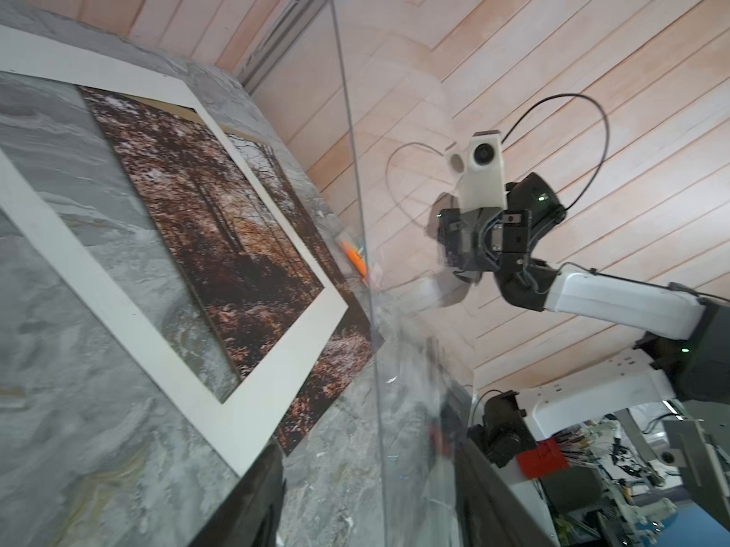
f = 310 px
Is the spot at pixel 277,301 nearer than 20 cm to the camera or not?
no
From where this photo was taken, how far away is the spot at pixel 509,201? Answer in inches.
around 16.1 in
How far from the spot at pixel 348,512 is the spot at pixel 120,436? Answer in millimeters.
around 218 mm
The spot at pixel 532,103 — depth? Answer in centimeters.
around 63.5 cm
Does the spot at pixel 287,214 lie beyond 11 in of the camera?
yes
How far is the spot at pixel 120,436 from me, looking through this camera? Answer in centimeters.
around 19.3 cm
